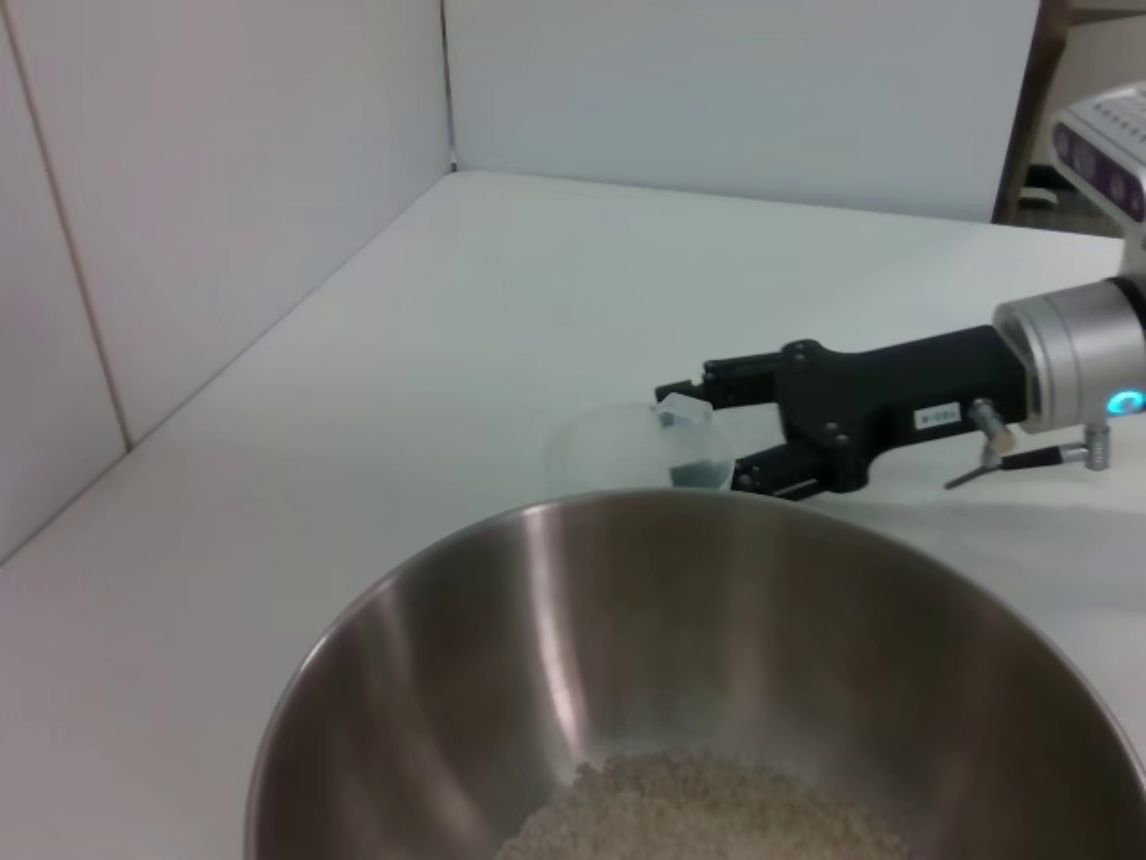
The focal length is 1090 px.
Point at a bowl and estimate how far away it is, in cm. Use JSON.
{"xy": [566, 635], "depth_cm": 37.1}
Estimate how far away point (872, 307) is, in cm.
65.2
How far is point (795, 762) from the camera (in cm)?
36.7
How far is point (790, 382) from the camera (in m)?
0.46
